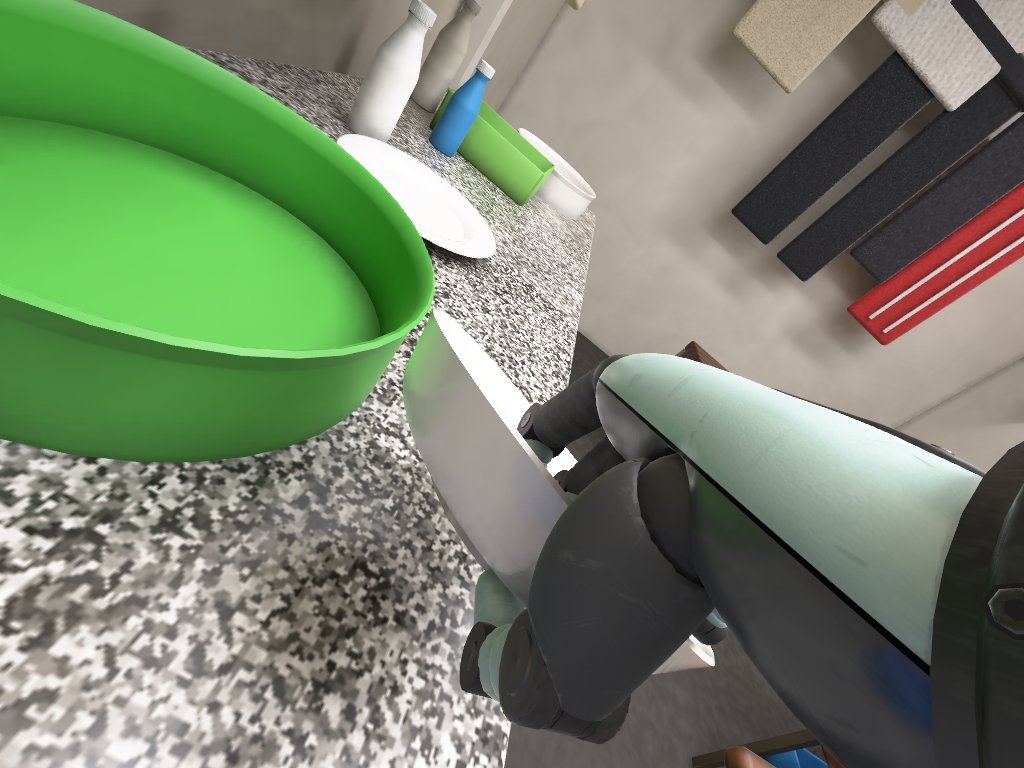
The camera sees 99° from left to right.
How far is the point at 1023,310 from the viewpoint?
8.751 ft

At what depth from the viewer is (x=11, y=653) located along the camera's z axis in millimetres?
164

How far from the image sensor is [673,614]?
0.071 meters

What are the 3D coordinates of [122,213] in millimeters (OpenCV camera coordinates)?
(-279, -122, 316)

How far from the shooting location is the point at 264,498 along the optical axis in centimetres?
25.5

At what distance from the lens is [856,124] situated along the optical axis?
7.145 ft

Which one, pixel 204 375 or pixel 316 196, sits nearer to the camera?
pixel 204 375

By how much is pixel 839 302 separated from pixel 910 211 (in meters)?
0.656

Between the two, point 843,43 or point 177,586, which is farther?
point 843,43

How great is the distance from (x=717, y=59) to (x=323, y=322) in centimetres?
288.4

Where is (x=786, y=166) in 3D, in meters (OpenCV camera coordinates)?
(1.439, -1.140, 2.318)

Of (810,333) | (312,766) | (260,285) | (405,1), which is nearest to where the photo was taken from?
(312,766)

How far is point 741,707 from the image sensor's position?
1.723 meters

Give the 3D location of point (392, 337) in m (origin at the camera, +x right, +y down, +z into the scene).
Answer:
(-0.074, -0.029, 0.273)

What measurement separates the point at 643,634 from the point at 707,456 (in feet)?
0.104

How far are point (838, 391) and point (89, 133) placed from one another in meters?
3.856

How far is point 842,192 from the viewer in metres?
2.544

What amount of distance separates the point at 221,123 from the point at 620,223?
2.770 metres

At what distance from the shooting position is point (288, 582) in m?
0.235

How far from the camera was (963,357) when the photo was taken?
112.81 inches

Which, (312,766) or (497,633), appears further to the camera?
(312,766)

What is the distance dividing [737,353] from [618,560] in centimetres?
346.1

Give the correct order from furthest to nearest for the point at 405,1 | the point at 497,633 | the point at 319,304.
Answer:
the point at 405,1 → the point at 319,304 → the point at 497,633
